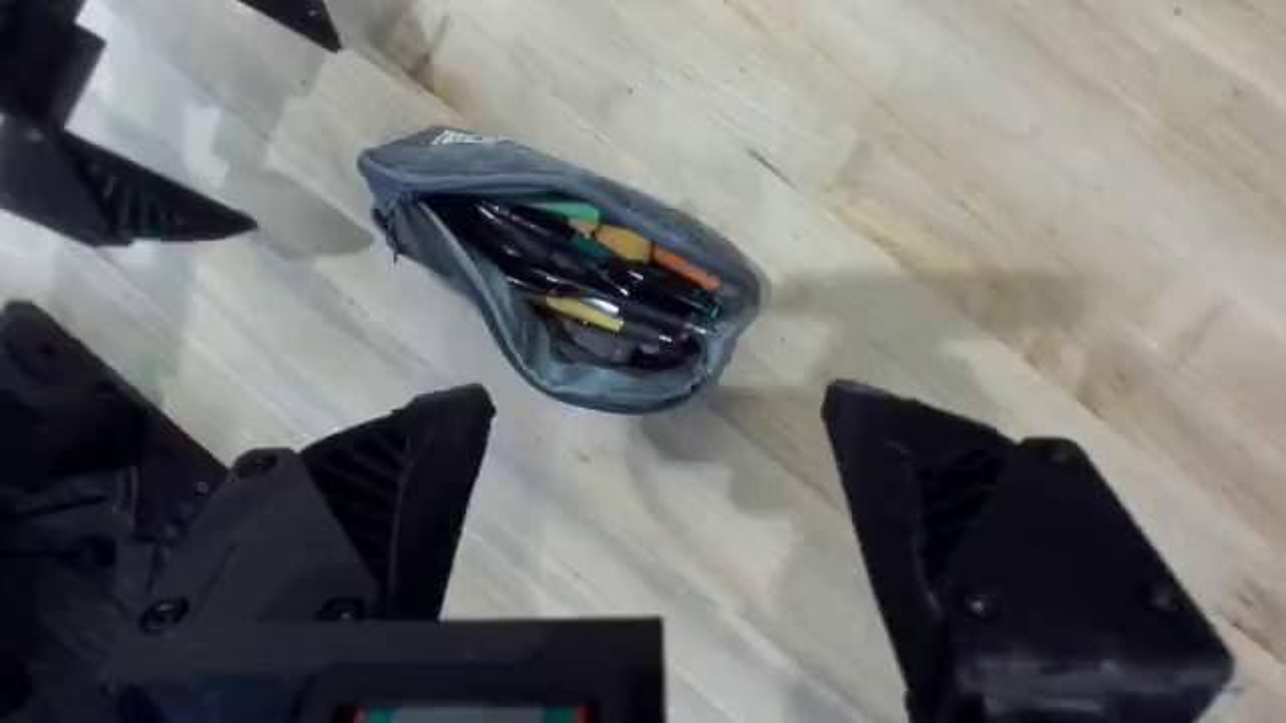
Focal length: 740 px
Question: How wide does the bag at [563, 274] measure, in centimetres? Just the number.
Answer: 10

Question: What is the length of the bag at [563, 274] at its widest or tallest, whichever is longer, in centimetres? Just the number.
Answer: 22

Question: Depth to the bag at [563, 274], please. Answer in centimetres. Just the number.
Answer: 42

